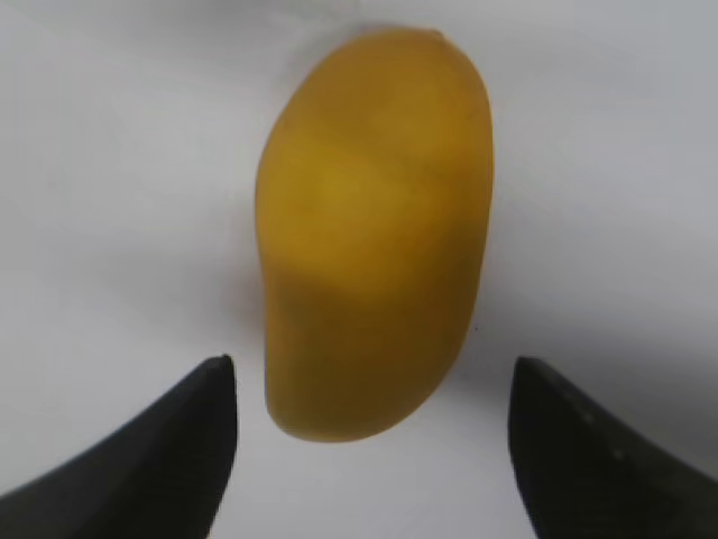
Operator: Which is closer to the camera if you compare the spot at <144, 314> and the spot at <482, 157>?
Robot: the spot at <482, 157>
Operator: Need depth of the spot at <217, 28> from the camera. Give it in inches.
Robot: 6.7 inches
Operator: Pick the farther one: the spot at <449, 337> or the spot at <172, 412>.
Robot: the spot at <449, 337>
Operator: Between the spot at <482, 157> and the spot at <172, 412>, how far is it (inches)?
Robot: 4.0 inches
Operator: Can you tell how far the spot at <107, 216> is from the camera (inches)?
Robot: 7.0 inches
